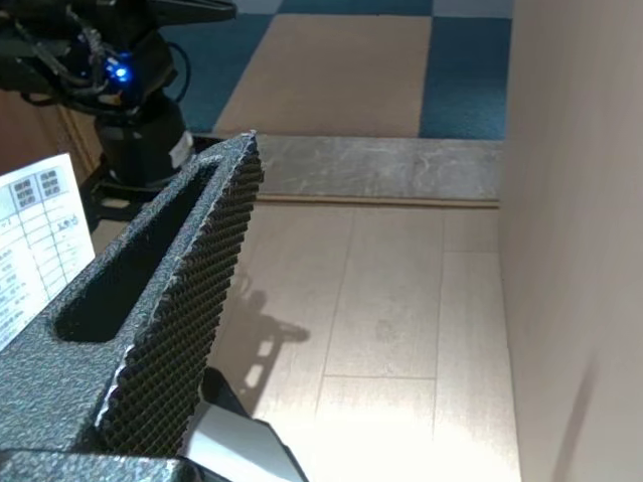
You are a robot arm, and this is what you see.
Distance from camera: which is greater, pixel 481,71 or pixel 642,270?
pixel 481,71
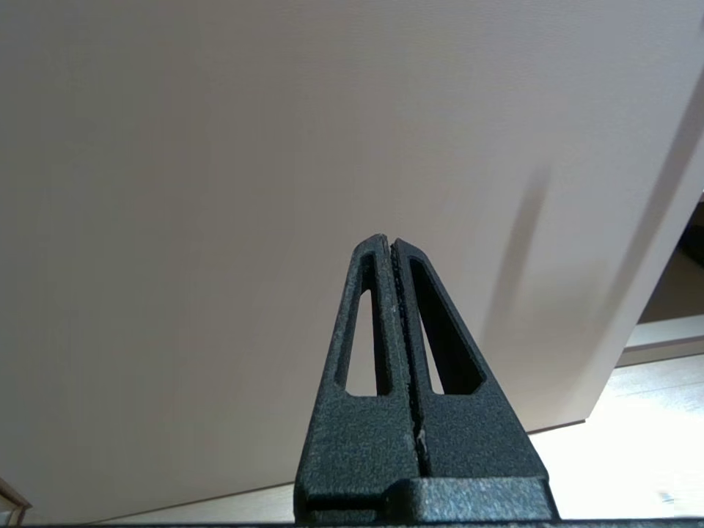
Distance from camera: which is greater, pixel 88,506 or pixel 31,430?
pixel 88,506
